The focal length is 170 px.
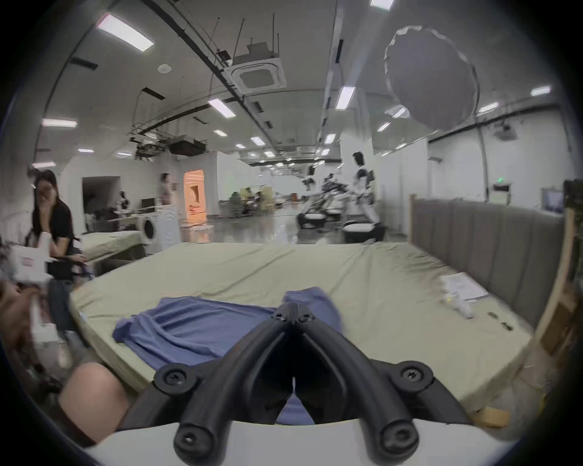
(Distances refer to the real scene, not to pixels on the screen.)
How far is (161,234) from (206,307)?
2852 mm

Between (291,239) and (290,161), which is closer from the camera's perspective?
(291,239)

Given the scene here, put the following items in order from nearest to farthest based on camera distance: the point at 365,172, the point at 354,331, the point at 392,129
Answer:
1. the point at 354,331
2. the point at 365,172
3. the point at 392,129

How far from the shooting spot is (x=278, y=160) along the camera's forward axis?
330.72 inches

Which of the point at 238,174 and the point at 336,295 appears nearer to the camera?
the point at 336,295

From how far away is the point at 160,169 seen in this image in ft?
20.45

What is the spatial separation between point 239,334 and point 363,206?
2.77 meters

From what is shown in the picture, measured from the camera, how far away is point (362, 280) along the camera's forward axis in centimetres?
68.6

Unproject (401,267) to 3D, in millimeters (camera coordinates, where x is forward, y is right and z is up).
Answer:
(775, 575, -177)

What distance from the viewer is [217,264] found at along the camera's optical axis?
885 millimetres

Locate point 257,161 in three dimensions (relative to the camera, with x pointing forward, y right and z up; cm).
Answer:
(833.5, -176.9, 369.1)

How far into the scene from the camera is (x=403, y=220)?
2921 millimetres

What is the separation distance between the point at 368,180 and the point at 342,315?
257.2 centimetres

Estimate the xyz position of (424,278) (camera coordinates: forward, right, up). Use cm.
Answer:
(61.3, 60.4, -20.7)

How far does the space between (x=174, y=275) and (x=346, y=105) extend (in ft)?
17.41

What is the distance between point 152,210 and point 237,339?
9.745 feet

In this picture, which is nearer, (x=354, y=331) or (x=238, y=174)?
(x=354, y=331)

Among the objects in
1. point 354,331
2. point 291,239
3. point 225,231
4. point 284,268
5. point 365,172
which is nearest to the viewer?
point 354,331

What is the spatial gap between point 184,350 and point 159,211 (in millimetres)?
3003

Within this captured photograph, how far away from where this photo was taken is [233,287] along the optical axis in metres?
0.64

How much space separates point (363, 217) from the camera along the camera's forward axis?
9.142 ft

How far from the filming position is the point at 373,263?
862 millimetres

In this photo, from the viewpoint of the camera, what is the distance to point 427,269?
69.9cm
